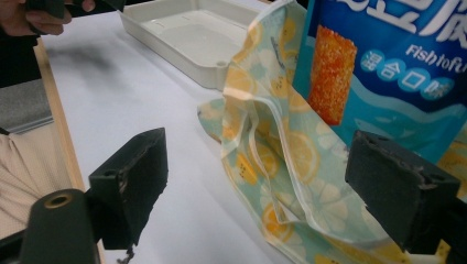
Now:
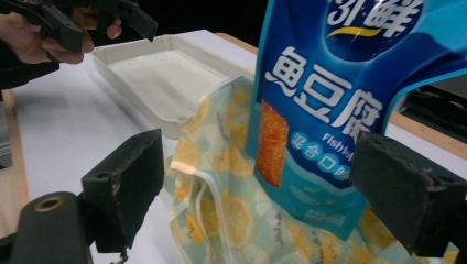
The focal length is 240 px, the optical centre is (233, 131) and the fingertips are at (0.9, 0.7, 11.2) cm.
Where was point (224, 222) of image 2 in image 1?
[288, 152]
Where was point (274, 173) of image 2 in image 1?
[334, 108]
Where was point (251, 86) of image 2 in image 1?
[303, 16]
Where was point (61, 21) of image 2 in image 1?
out of view
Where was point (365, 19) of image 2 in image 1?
out of view
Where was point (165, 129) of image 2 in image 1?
[202, 77]
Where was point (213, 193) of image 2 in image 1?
[275, 118]
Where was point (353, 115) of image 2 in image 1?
[456, 12]
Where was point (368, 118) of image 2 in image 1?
out of view
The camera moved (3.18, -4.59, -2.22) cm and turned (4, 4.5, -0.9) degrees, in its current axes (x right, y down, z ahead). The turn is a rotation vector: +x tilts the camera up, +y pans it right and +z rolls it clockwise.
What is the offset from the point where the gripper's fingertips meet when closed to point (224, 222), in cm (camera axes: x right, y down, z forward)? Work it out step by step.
Match in image 1: (288, 152)
Lens distortion: small
Without the rotation = (288, 152) rotated by (-4, -4.5, 0.9) degrees = (268, 169)
Disparity in y = 169 - 222 = -53 px
Pixels from centre = 169 - 131 = 38 px
Depth = (focal length * move down - pixels from centre * move ahead) / disparity = (240 * (-4.59) - 38 * (-2.22)) / (-53) = (-1101.6 - (-84.36)) / (-53) = -1017.24 / (-53) = 19.2 cm
Right of the camera = (x - centre x) * depth / focal length = (224 - 233) * 19.2 / 240 = -0.7 cm
Down from the camera = (y - centre y) * depth / focal length = (222 - 131) * 19.2 / 240 = 7.3 cm
From the fingertips = (right, down, depth) - fingertips = (-0.7, 7.3, 19.2) - (0.9, 0.7, 11.2) = (-1.6, 6.6, 8.0) cm
Between the fingers? no
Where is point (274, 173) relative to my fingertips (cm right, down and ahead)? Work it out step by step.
Match in image 1: (334, 108)
Lens distortion: small
Without the rotation = (334, 108) rotated by (-4, -4.5, 0.9) degrees = (312, 127)
Disparity in y = 127 - 173 = -46 px
Pixels from centre = 127 - 131 = -4 px
Depth = (focal length * move down - pixels from centre * move ahead) / disparity = (240 * (-4.59) - (-4) * (-2.22)) / (-46) = (-1101.6 - 8.88) / (-46) = -1110.48 / (-46) = 24.1 cm
Right of the camera = (x - centre x) * depth / focal length = (274 - 233) * 24.1 / 240 = 4.1 cm
Down from the camera = (y - centre y) * depth / focal length = (173 - 131) * 24.1 / 240 = 4.2 cm
From the fingertips = (right, down, depth) - fingertips = (4.1, 4.2, 24.1) - (0.9, 0.7, 11.2) = (3.2, 3.5, 12.9) cm
Between the fingers? no
